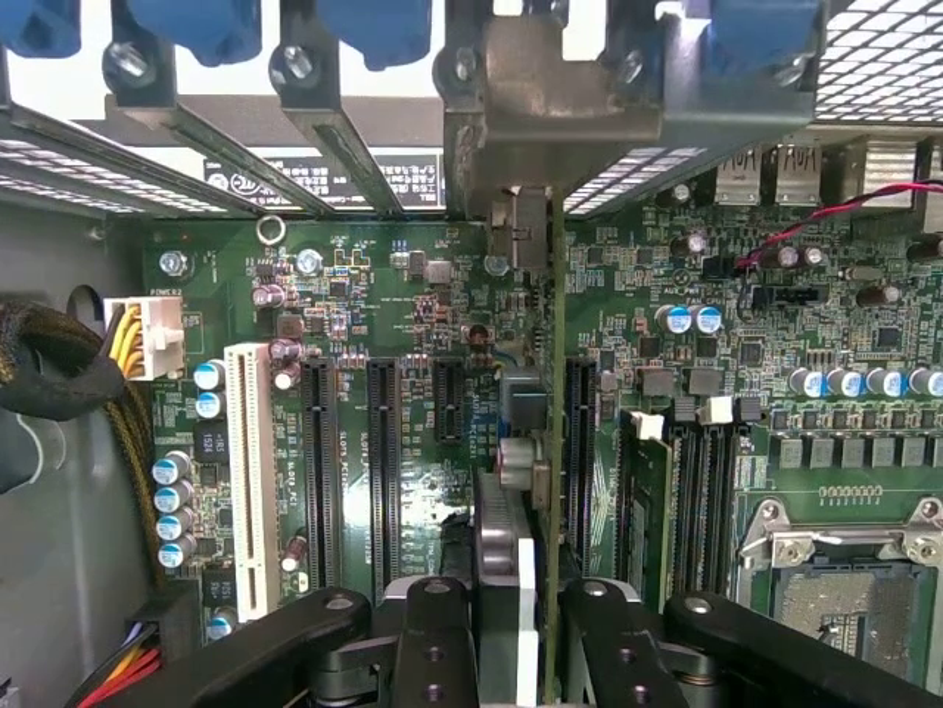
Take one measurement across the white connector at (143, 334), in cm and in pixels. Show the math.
Real size ≈ 2.3 cm
Opposite edges: (142, 296), (146, 379)
Apparent size = √((146 − 142)² + (379 − 296)²) = 83 px
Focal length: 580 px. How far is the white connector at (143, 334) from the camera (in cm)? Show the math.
Distance from the camera = focal length × real size / apparent size = 580 × 2.3 / 83 = 16.1 cm
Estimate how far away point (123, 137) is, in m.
0.09
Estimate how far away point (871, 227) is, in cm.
17.6
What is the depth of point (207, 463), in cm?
18.4
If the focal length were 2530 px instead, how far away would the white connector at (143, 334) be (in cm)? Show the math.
Distance from the camera = focal length × real size / apparent size = 2530 × 2.3 / 83 = 70.1 cm
